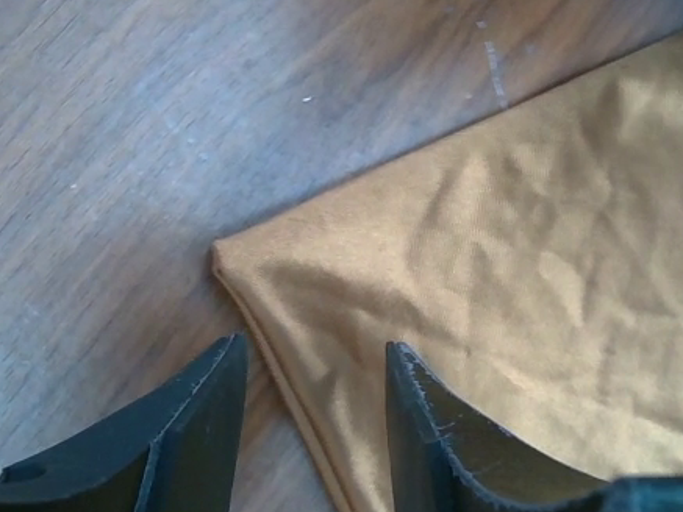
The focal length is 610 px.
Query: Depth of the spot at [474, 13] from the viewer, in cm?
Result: about 20.0 cm
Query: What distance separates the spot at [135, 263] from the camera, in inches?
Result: about 6.7 in
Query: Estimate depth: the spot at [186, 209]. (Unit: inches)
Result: about 6.8 in
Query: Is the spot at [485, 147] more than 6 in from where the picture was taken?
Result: yes
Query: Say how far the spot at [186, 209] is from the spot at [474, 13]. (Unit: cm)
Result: about 11.4 cm
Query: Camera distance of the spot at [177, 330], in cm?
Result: about 17.4 cm
